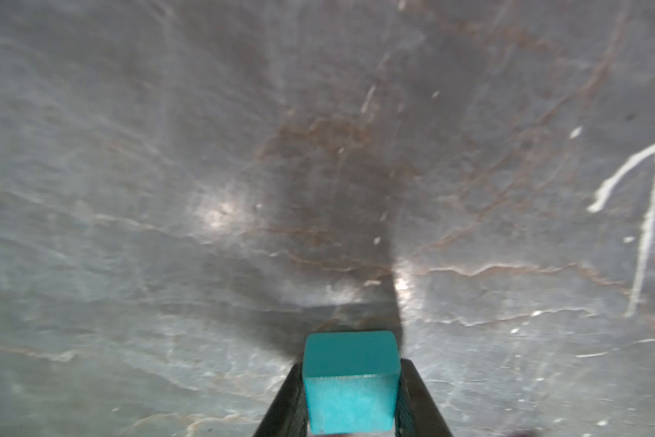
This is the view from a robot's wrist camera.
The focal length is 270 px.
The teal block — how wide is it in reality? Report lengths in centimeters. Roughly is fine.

roughly 3 cm

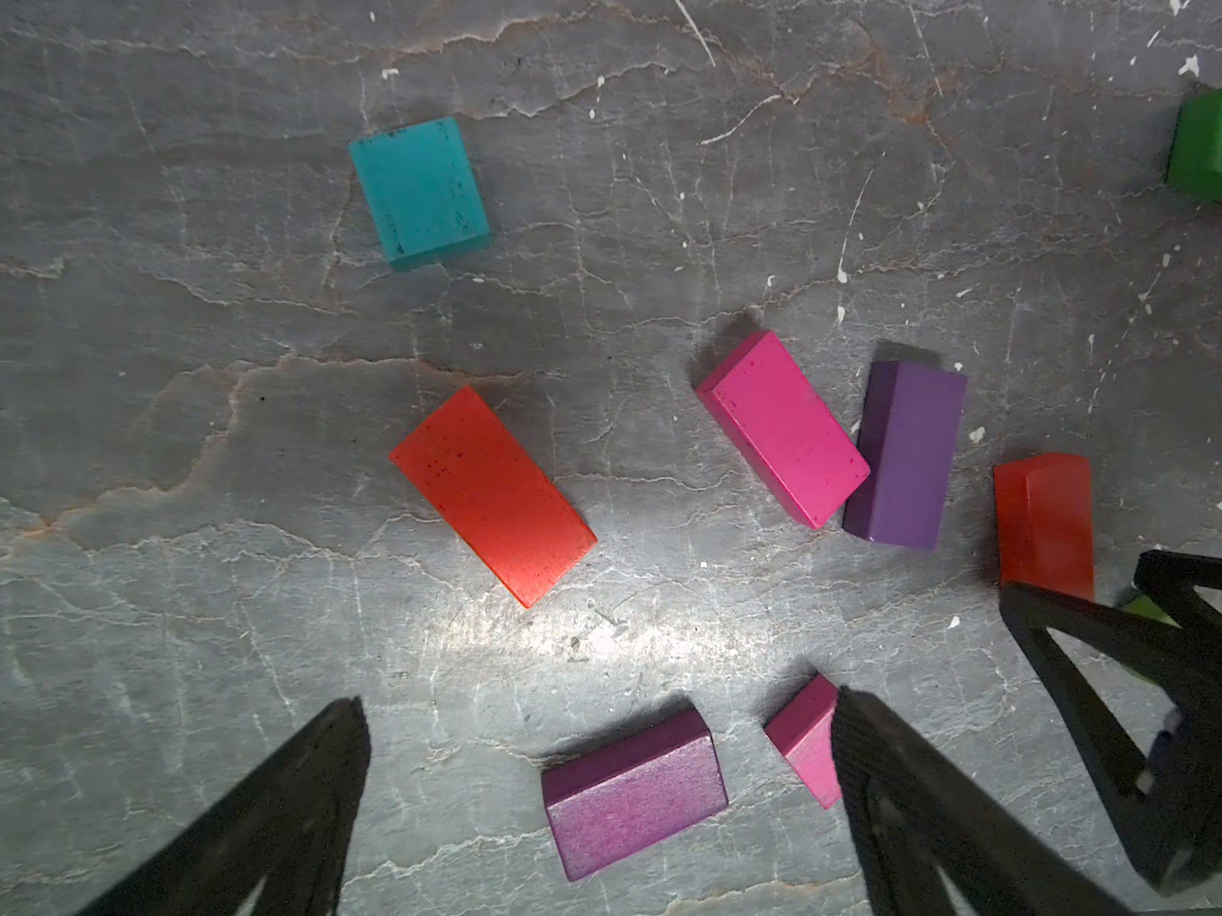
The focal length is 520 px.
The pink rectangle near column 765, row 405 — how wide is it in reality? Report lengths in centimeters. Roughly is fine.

roughly 3 cm

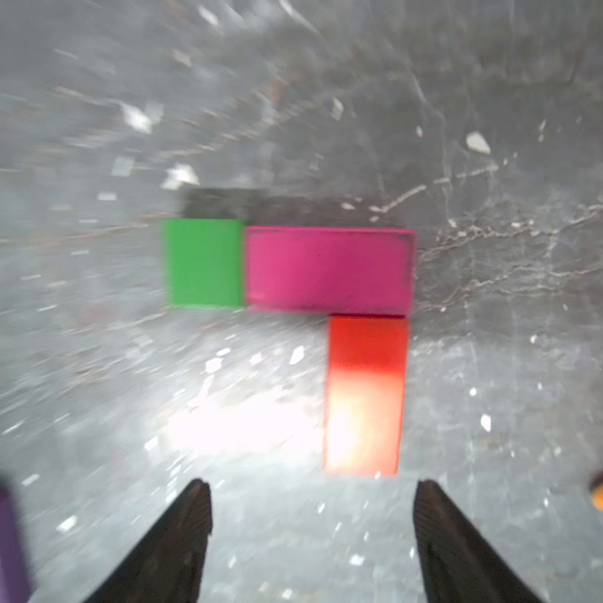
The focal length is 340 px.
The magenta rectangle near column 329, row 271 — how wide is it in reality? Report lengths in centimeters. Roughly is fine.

roughly 3 cm

